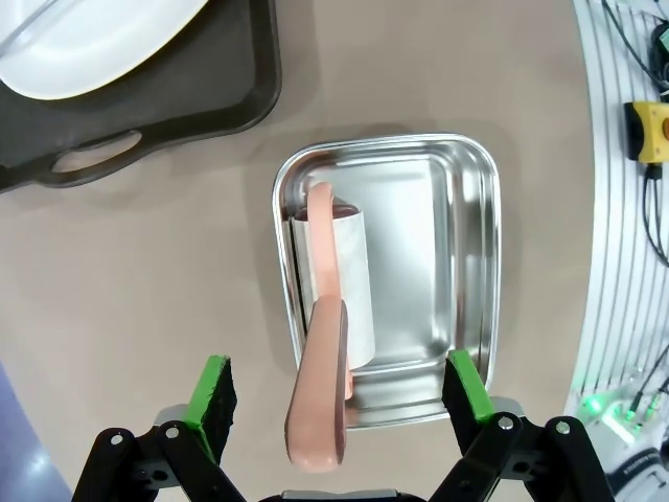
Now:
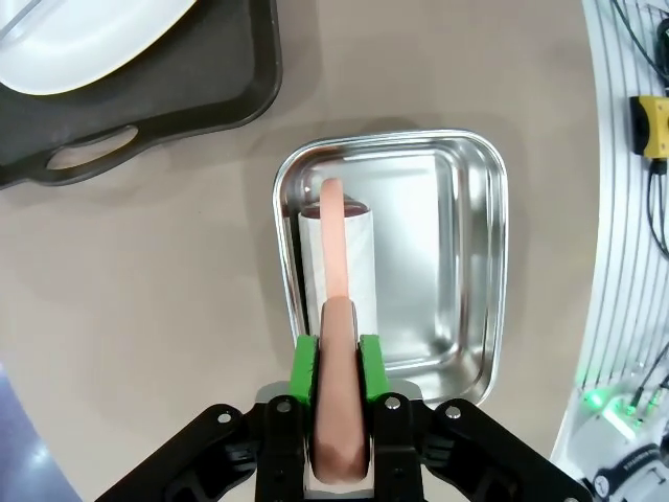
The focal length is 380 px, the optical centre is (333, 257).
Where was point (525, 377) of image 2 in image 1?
[522, 379]
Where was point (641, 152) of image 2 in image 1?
[636, 157]
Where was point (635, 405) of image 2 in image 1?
[634, 410]
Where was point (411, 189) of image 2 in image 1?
[406, 193]
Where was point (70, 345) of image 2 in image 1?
[71, 347]
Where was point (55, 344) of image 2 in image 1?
[57, 346]
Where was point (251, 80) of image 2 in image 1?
[251, 87]
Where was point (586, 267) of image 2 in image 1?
[581, 269]
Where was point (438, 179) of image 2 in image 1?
[433, 183]
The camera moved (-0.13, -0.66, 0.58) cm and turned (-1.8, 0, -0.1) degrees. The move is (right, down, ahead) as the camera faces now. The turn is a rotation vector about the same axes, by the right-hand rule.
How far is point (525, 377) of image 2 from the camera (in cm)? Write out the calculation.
In image 1: (522, 379)
Lens distortion: too large to triangulate
Estimated depth ≈ 29.7 cm
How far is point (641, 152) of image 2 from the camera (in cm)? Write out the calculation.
In image 1: (636, 157)
Lens distortion: too large to triangulate
Estimated depth ≈ 36.9 cm
